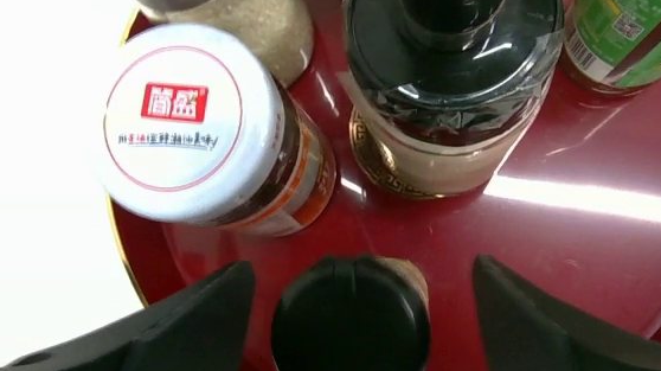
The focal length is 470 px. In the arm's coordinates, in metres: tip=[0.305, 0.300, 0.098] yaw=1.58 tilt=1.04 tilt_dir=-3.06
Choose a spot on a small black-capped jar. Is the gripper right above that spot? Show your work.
Small black-capped jar: at (350, 337)
Spot straight below the gripper: (362, 268)
Error right in the image ≈ 0.003 m
Error up in the image ≈ -0.018 m
Image right, in the arm's axes = (cos(yaw), sin(yaw)) = (cos(1.58), sin(1.58)) = (-0.009, 1.000)
Image up, in the arm's axes = (-sin(yaw), cos(yaw)) = (-1.000, -0.009)
Move = error right × image right + error up × image up = 0.003 × (-0.009, 1.000) + (-0.018) × (-1.000, -0.009) = (0.018, 0.003) m
New position = tip + move = (0.305, 0.300) + (0.018, 0.003) = (0.323, 0.303) m
Distance to move = √(0.018² + 0.003²) = 0.018 m
Lined up (within 0.02 m)? 0.018 < 0.02, so yes
